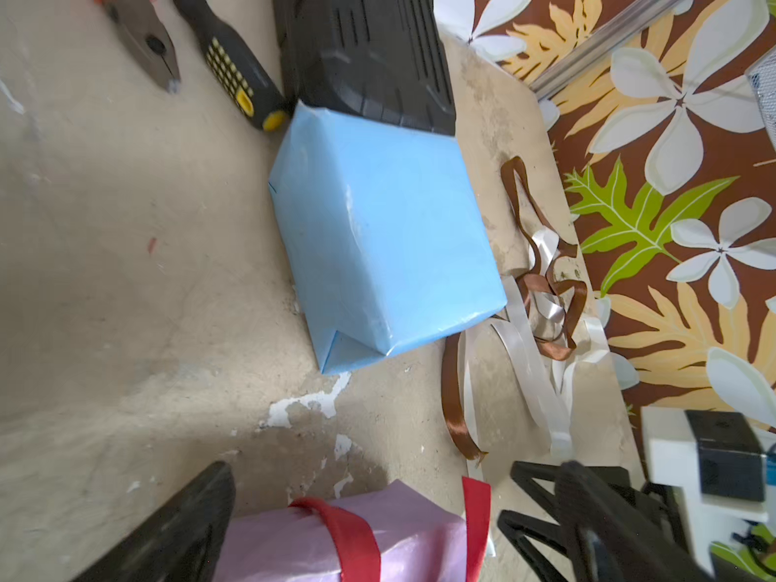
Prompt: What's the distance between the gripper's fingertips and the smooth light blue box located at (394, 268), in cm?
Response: 11.1 centimeters away.

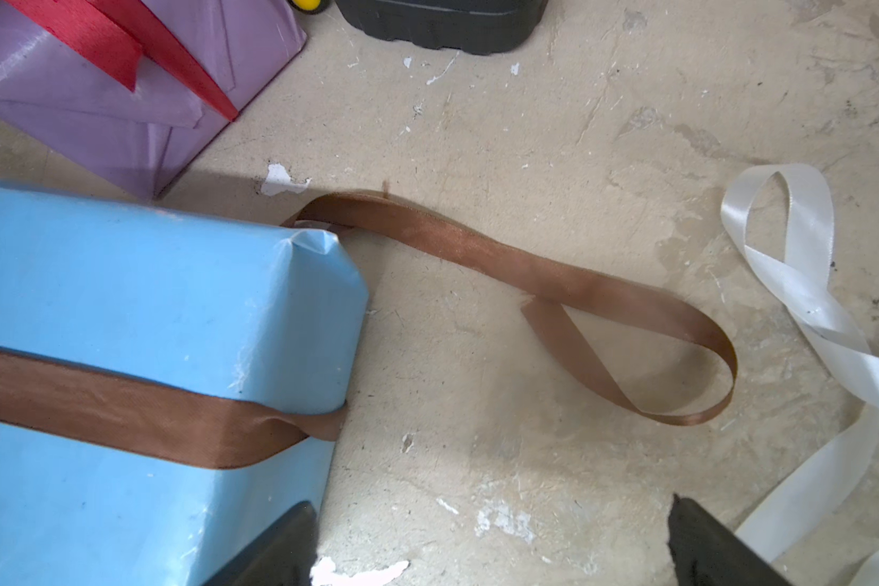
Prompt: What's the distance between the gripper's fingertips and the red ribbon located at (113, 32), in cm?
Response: 25.3 centimeters away.

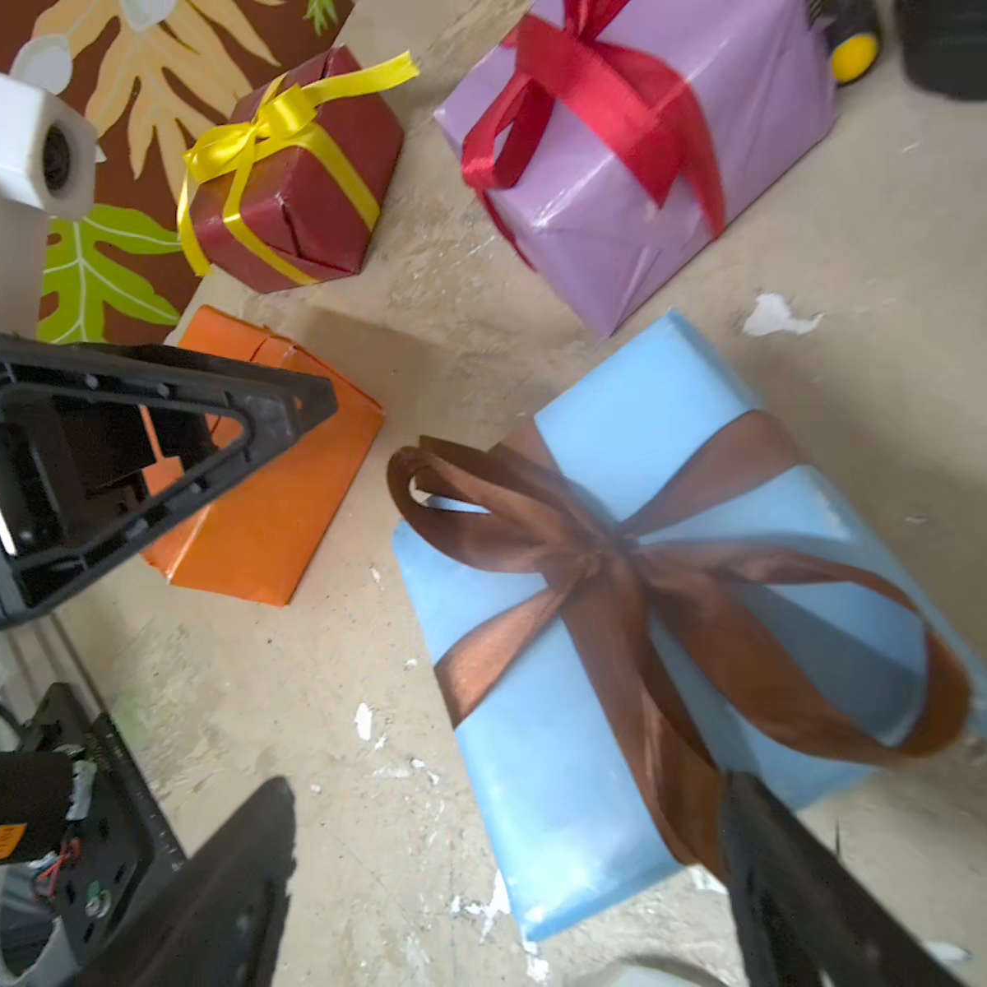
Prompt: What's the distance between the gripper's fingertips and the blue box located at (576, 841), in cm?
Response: 6.5 centimeters away.

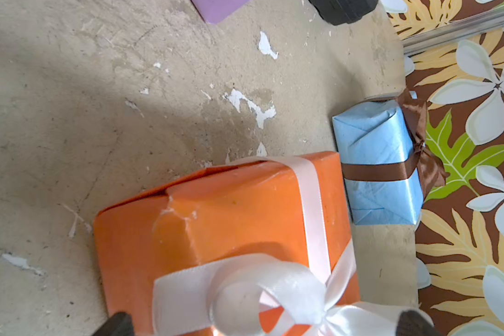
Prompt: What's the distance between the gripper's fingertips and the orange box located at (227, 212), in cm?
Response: 4.3 centimeters away.

